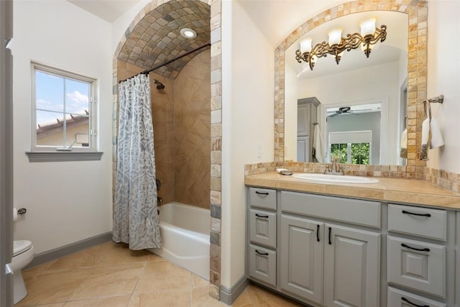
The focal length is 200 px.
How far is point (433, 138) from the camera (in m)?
1.24
